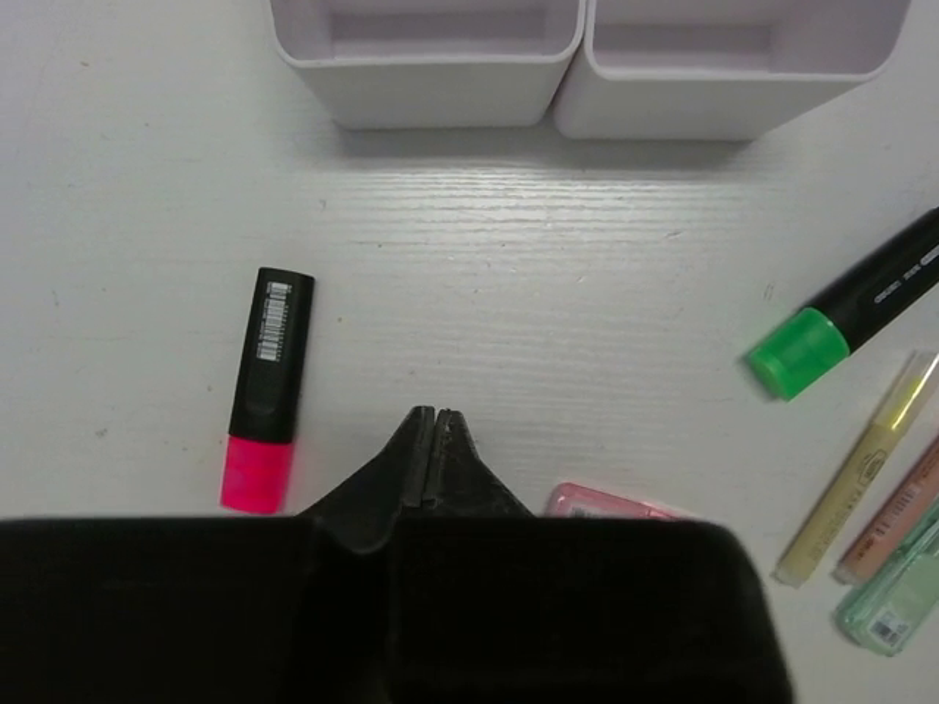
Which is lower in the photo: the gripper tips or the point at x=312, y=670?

The point at x=312, y=670.

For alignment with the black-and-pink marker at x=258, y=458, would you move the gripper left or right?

Left.

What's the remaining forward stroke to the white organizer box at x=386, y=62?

9.9 cm.

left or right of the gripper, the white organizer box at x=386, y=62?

Left.

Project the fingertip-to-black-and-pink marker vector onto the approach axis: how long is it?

3.8 cm.

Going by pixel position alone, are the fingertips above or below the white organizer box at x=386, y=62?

Below.

